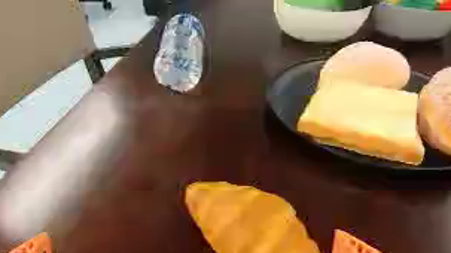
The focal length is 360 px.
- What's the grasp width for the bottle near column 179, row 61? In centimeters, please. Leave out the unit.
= 6.2
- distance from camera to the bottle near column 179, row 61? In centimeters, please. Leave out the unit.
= 46.8
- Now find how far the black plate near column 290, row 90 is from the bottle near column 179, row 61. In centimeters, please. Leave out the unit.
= 15.3
